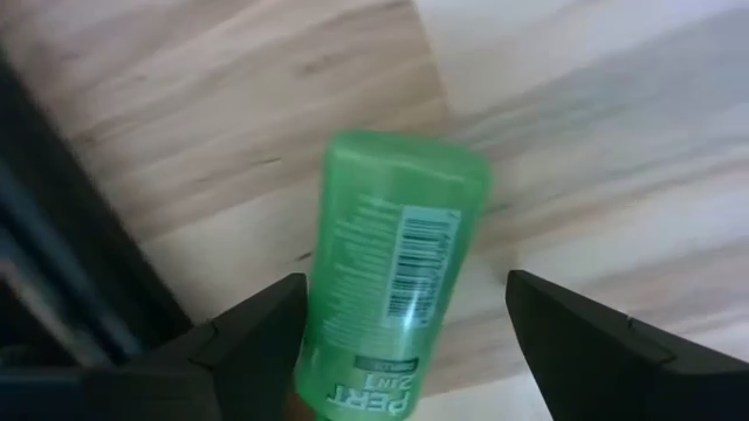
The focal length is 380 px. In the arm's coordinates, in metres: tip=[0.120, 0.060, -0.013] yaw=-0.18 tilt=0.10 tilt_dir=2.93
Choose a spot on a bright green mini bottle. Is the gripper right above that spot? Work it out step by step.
Bright green mini bottle: at (392, 275)
Where the gripper would land: (412, 280)
Gap right in the picture ≈ -0.004 m
Gap up in the picture ≈ 0.012 m
Picture right, in the arm's axes = (cos(yaw), sin(yaw)) = (cos(-0.18), sin(-0.18)) = (0.984, -0.179)
Picture up, in the arm's axes = (-sin(yaw), cos(yaw)) = (0.179, 0.984)
Move = gap right × picture right + gap up × picture up = -0.004 × (0.984, -0.179) + 0.012 × (0.179, 0.984) = (-0.002, 0.013) m
Target = tip + move = (0.120, 0.060) + (-0.002, 0.013) = (0.118, 0.073) m
Distance to move = √((-0.002)² + 0.013²) = 0.013 m
Lined up (within 0.02 m)? 0.013 < 0.02, so yes
